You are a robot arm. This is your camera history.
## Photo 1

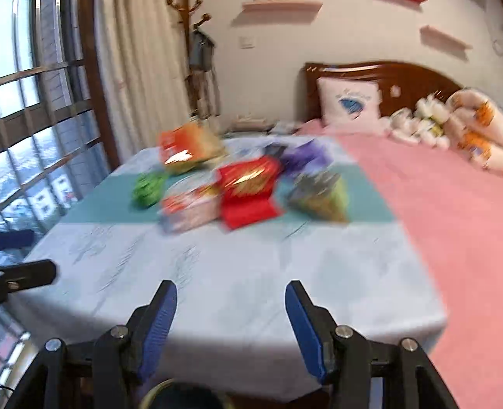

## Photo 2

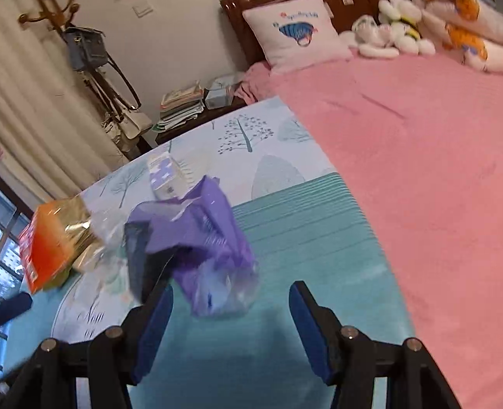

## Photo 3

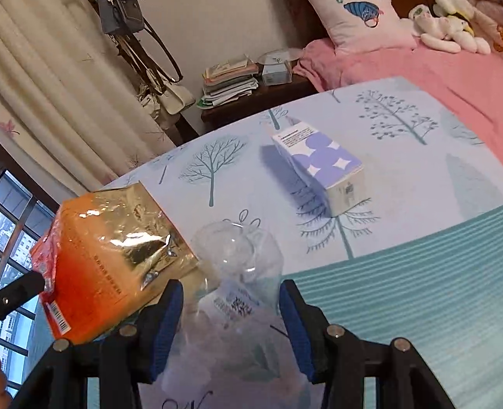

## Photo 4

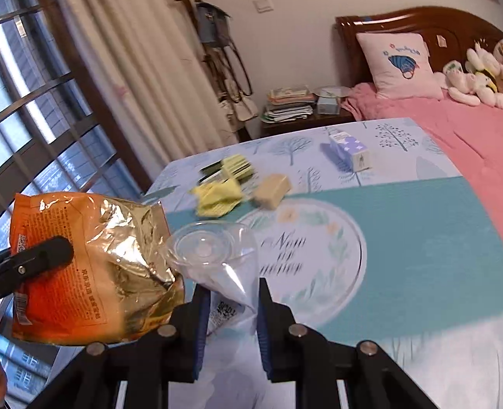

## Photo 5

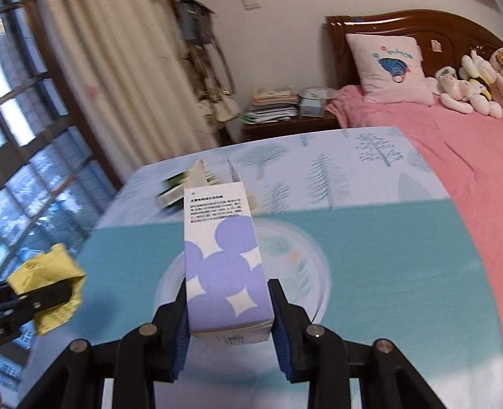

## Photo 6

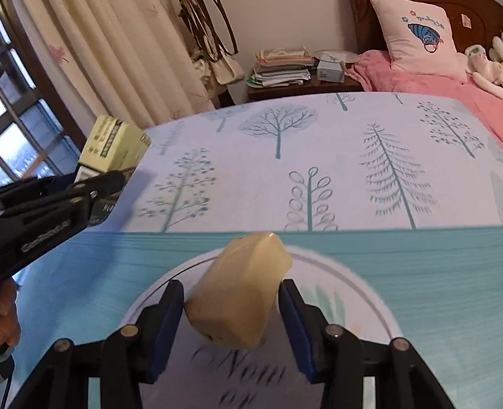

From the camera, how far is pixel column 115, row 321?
14.6 centimeters
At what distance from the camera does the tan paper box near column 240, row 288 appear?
9.8 centimeters
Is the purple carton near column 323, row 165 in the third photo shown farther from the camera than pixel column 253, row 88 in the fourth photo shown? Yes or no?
No
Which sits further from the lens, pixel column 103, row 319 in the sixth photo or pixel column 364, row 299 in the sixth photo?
Pixel column 103, row 319 in the sixth photo
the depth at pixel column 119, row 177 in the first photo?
57.0 centimeters
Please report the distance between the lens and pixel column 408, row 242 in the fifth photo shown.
22.9 centimeters
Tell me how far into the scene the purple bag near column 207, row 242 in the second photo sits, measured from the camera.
15.7 centimeters
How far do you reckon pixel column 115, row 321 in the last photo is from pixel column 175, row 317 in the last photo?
10.5 centimeters
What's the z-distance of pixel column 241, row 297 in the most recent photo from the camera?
9.6 centimeters
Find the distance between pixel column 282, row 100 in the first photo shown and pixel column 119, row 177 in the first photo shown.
125.0 centimeters
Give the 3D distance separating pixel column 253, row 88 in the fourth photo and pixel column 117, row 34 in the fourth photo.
90.6 centimeters
